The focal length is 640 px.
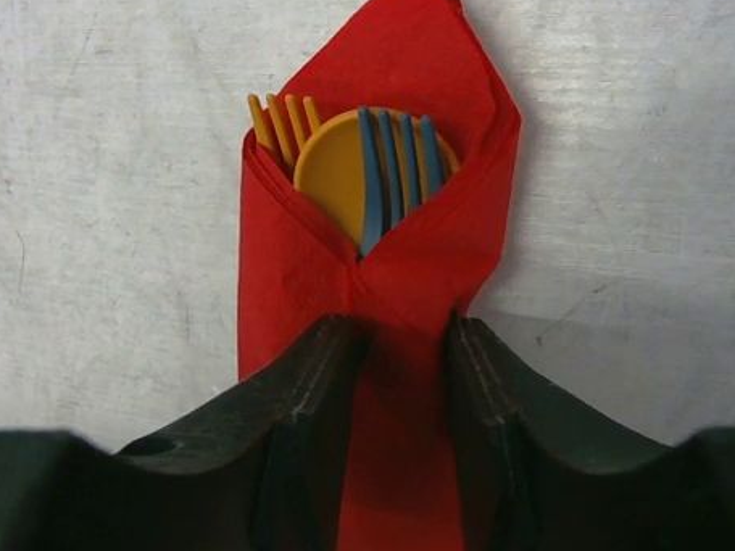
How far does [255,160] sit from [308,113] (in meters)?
0.018

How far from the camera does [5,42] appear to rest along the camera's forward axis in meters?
0.200

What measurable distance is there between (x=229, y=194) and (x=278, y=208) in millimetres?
29

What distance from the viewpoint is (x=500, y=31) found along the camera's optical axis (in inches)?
5.49

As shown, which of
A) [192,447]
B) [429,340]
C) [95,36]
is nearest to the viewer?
[192,447]

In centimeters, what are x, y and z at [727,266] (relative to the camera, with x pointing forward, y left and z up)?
(13.0, -7.7, 0.2)

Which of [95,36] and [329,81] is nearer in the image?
[329,81]

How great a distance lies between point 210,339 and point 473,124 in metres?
0.100

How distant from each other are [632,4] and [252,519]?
12.6 cm

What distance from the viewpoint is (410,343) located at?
5.87 inches

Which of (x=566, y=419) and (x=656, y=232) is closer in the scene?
(x=566, y=419)

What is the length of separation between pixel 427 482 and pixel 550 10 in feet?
0.376

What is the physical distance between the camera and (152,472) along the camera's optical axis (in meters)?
0.040

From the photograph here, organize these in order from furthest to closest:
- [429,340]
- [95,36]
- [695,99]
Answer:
[95,36]
[429,340]
[695,99]

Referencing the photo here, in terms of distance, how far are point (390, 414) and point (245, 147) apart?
0.075 m

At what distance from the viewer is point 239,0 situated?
16.4cm

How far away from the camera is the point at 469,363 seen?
0.359 ft

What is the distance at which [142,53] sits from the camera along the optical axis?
7.07 inches

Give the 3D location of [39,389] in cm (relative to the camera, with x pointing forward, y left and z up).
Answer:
(22.3, 11.1, -3.8)

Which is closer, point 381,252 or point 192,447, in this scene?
point 192,447

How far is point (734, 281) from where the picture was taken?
0.130 m

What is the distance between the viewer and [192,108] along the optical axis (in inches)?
6.95

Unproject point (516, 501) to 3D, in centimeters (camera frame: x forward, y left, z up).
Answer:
(6.6, -1.5, -2.3)
